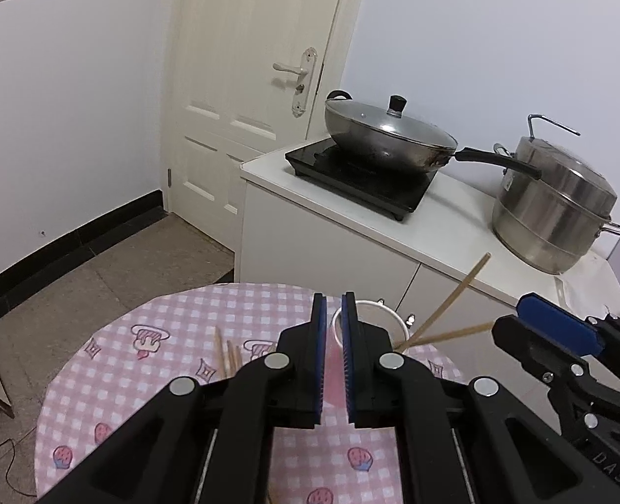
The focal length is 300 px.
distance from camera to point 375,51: 77.9 centimetres
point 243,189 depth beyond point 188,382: 55.9 centimetres
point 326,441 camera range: 29.0 centimetres
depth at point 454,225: 60.1 centimetres
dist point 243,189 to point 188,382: 59.3 centimetres
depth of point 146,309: 37.5 centimetres
